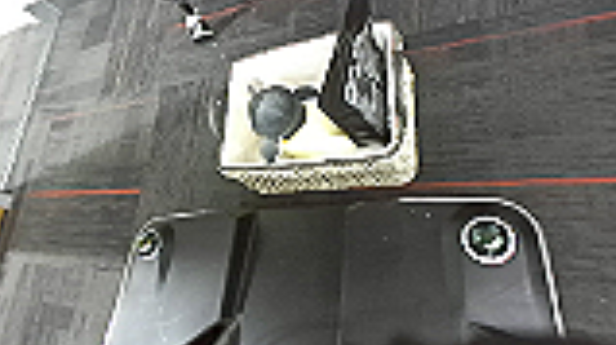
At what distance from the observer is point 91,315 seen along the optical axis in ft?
3.225

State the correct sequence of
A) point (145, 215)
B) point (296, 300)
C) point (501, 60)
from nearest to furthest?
1. point (296, 300)
2. point (501, 60)
3. point (145, 215)

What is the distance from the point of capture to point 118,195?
108.6 cm

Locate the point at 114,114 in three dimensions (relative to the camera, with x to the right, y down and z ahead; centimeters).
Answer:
(-71.6, -21.5, 121.7)

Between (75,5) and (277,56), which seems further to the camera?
(75,5)

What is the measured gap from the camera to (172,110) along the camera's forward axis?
1.096 metres

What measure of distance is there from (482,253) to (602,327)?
13.79 inches

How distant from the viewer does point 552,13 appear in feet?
2.341

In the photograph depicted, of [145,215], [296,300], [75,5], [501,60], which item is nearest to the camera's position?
[296,300]

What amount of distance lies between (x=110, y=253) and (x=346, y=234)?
2.890 ft

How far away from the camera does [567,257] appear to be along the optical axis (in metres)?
0.596

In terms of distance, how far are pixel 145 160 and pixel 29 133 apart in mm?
785

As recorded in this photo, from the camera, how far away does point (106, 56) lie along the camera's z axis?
1350mm

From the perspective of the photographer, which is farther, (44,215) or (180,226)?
(44,215)

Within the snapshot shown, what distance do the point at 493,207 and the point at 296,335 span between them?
0.309m

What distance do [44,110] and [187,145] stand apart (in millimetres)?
905

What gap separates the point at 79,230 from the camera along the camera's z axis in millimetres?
1112

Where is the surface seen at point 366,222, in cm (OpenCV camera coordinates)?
(8.0, 7.0, 47.1)

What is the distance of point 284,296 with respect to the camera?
0.508 m

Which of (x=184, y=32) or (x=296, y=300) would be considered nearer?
(x=296, y=300)

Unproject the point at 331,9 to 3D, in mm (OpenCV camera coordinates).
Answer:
(65, -455, 950)

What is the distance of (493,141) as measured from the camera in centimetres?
69.2

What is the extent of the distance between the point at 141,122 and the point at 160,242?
2.289 ft
